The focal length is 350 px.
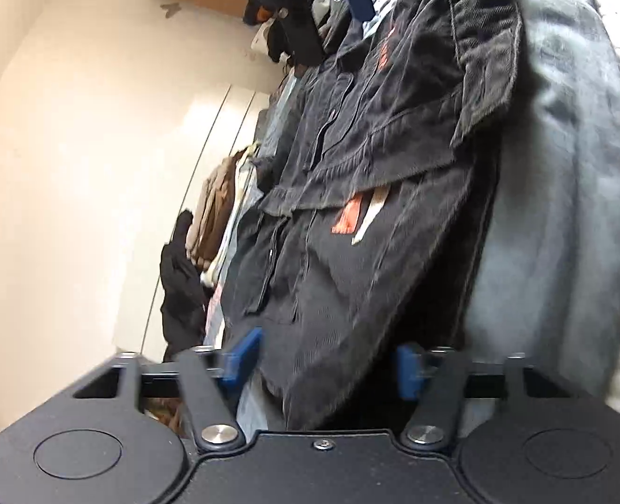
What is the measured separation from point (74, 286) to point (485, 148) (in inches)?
86.05

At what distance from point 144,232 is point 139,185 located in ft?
0.928

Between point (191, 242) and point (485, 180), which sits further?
point (191, 242)

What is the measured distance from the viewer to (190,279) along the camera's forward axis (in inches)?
57.32

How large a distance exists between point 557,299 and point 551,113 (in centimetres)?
7.9

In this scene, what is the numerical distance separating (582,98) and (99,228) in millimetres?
2153

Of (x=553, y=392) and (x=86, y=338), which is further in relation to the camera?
(x=86, y=338)

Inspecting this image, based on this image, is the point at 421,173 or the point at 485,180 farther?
the point at 421,173

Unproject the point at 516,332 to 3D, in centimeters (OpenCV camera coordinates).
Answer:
(7.4, 2.9, 10.9)

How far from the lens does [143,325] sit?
1786 millimetres

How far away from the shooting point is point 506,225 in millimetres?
127

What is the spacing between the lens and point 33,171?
65.71 inches

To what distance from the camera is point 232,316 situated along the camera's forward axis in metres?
0.519

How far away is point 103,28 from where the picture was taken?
69.90 inches

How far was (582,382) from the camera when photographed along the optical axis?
0.079 meters

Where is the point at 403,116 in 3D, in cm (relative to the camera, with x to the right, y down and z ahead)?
(5.6, -8.2, 19.7)

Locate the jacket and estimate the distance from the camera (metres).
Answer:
(361, 267), 0.201 metres

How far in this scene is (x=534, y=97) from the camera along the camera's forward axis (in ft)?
0.399
